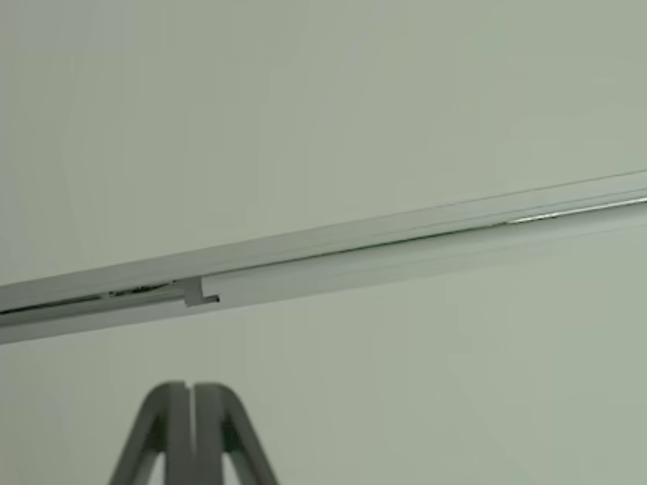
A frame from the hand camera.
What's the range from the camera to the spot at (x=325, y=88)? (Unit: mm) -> Around 707 millimeters.
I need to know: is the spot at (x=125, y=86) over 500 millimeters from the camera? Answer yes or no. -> Yes.
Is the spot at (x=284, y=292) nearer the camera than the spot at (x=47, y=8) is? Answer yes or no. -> No.
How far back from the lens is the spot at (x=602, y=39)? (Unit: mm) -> Around 732 millimeters.
